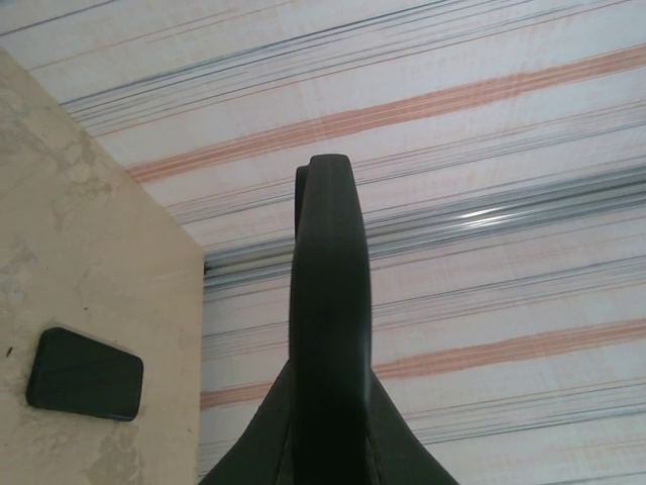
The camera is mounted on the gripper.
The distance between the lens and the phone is 40.0 centimeters.
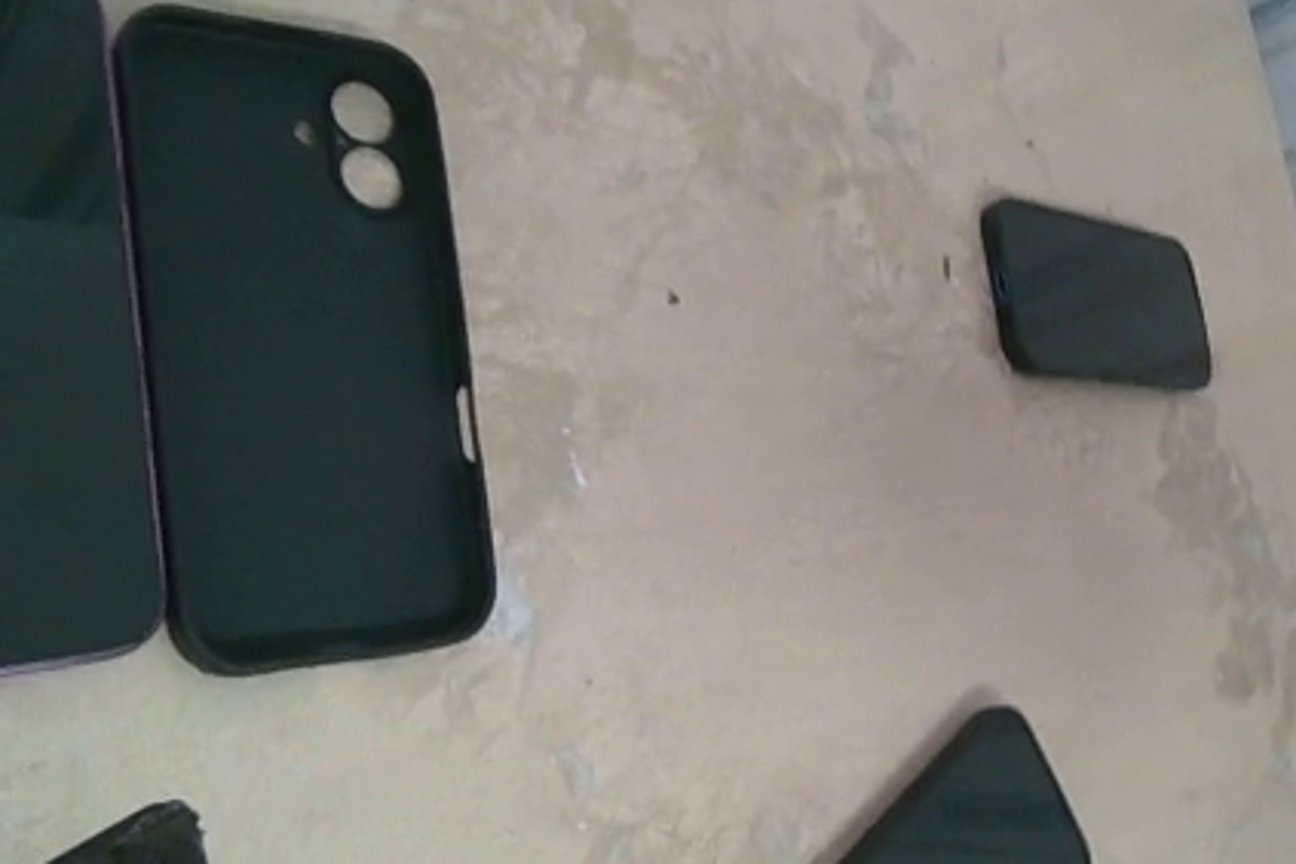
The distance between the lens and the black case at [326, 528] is 26.9 centimeters.
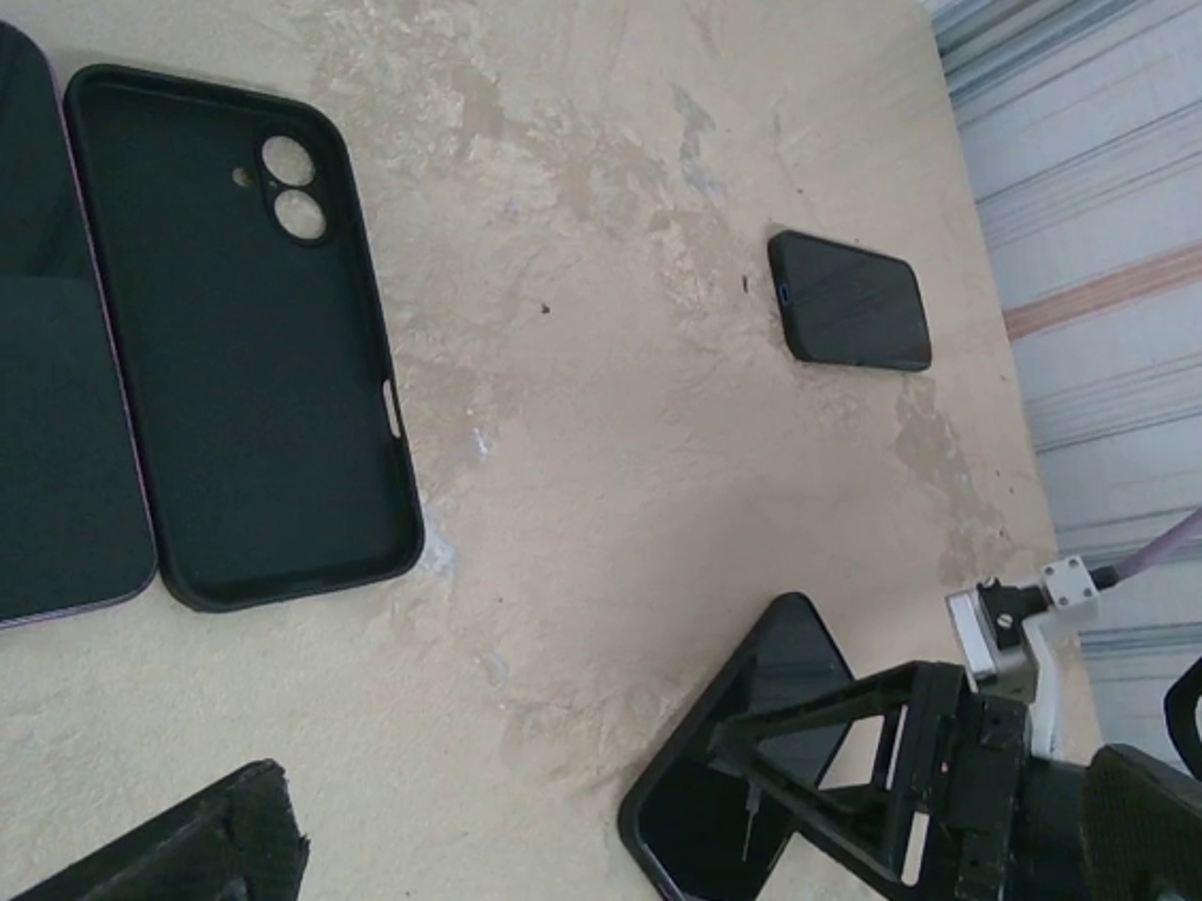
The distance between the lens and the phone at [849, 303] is 48.7 centimeters.
